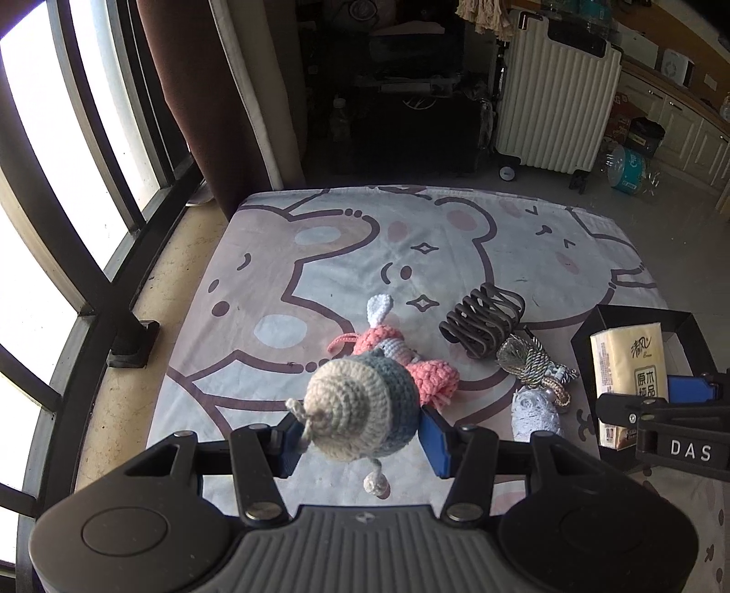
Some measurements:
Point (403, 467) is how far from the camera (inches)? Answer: Approx. 11.4 in.
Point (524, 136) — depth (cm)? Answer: Approx. 77.7 cm.
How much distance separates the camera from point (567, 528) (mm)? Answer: Approx. 49 mm.
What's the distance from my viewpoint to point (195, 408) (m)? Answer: Approx. 0.331 m.
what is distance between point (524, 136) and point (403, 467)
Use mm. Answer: Approx. 941 mm.
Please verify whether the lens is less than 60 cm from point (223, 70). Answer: Yes.
